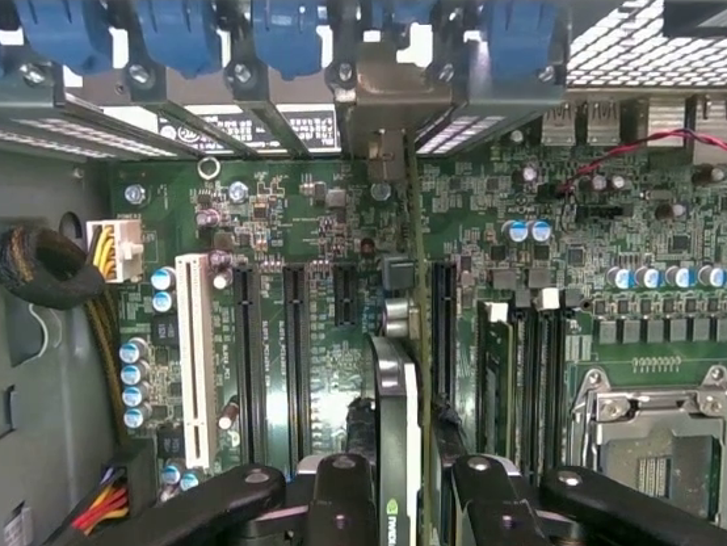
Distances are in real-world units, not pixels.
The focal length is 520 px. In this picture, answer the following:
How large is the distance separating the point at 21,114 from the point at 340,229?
0.124 m

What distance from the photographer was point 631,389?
0.224m

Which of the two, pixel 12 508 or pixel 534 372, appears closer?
pixel 12 508

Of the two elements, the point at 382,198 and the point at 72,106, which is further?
the point at 382,198

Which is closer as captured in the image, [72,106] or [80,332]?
[72,106]

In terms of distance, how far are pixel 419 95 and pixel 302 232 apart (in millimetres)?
119

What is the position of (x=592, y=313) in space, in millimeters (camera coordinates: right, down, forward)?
(99, 17, 221)

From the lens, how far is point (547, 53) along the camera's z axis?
0.101 meters

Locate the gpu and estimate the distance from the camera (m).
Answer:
[400,427], 0.130 m

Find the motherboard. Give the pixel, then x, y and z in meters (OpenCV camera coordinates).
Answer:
(312, 229), at (-0.021, -0.018, 0.215)

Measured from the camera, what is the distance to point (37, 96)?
0.102m

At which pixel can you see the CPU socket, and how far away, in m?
(644, 446), 0.226 m

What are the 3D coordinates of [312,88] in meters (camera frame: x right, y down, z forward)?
(-0.011, -0.039, 0.108)

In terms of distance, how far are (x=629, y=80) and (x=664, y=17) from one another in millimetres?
94

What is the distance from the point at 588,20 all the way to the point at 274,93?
0.071 m

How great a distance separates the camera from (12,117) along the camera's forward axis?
11.2cm

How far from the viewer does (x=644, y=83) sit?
0.171 m

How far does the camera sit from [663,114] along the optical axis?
0.185 meters

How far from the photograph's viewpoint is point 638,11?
0.109m

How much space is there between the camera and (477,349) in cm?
22.1
